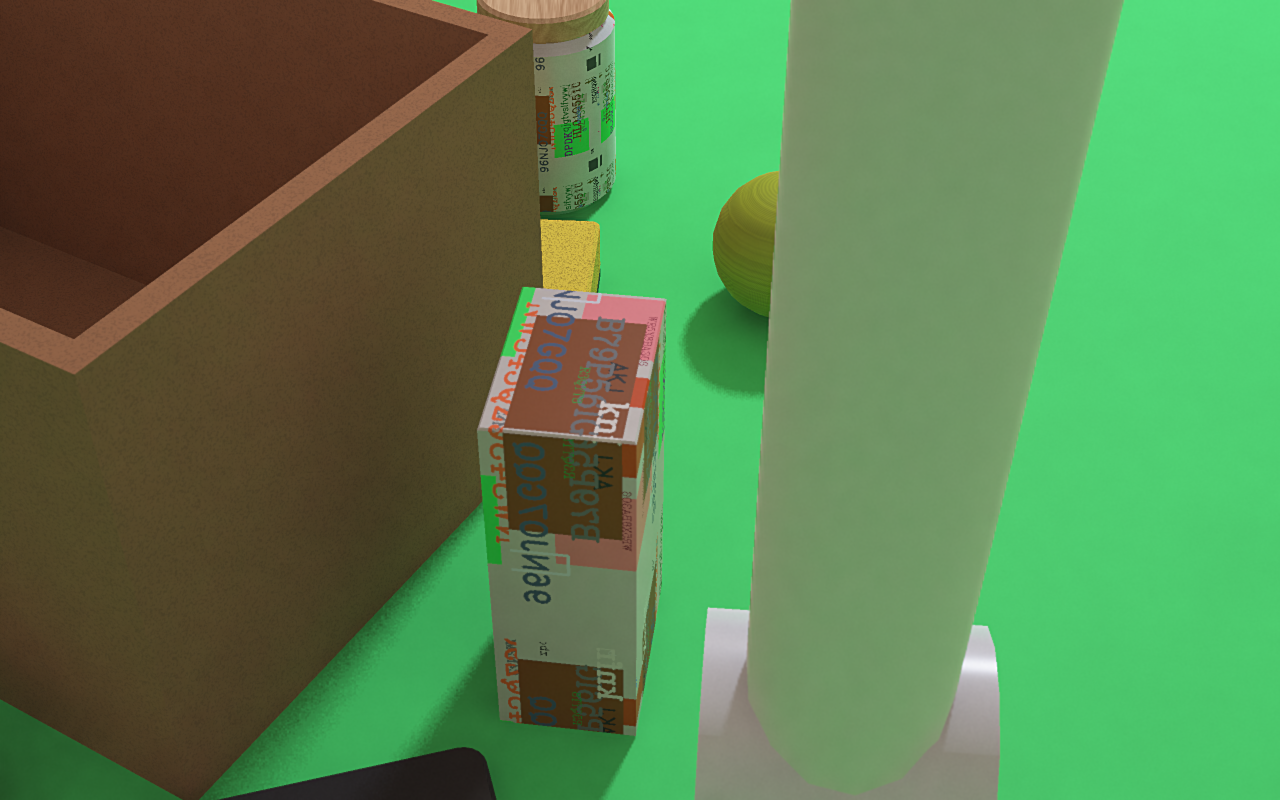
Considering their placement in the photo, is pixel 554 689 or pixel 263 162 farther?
pixel 263 162

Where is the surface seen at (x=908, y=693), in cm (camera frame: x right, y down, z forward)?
(7.1, 7.8, 44.8)

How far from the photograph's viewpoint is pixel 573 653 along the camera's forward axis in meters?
0.665

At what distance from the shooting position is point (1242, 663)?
725 mm

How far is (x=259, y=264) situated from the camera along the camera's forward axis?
1.931ft

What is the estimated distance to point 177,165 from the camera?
850 millimetres

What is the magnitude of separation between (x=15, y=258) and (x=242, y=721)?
0.387m

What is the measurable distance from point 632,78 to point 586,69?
0.184 metres

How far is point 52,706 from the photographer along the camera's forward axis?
26.90 inches

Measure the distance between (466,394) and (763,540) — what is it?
34.0 cm

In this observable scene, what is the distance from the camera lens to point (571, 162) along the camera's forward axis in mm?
957

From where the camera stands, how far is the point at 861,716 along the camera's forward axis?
0.453 meters

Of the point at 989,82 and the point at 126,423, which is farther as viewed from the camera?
the point at 126,423

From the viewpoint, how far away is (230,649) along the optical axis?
0.653 m

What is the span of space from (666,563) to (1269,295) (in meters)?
0.391

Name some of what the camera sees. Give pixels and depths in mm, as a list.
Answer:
- box (575, 506): 613 mm

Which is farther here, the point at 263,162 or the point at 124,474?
the point at 263,162

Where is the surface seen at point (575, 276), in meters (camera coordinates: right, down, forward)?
(-0.033, -0.064, 0.877)
